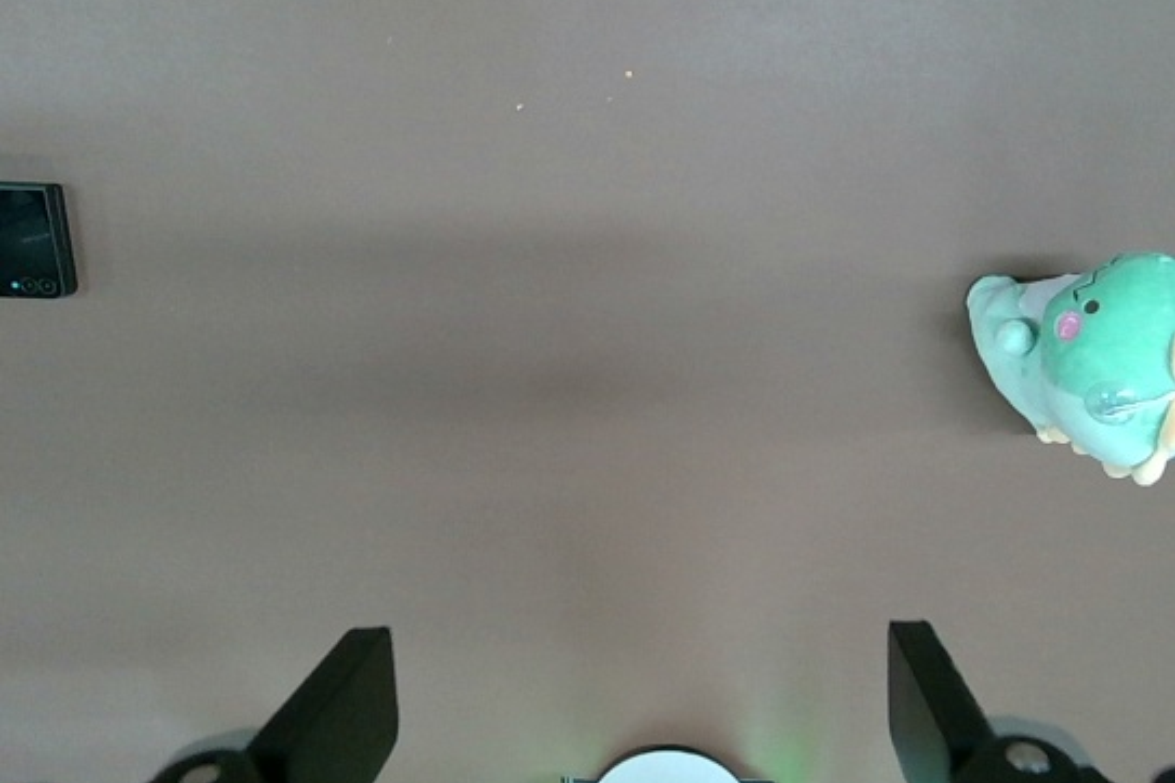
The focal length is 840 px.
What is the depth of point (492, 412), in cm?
64.7
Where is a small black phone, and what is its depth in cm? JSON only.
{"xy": [35, 243], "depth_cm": 59.9}
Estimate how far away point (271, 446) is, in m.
0.656
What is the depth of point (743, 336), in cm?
63.0
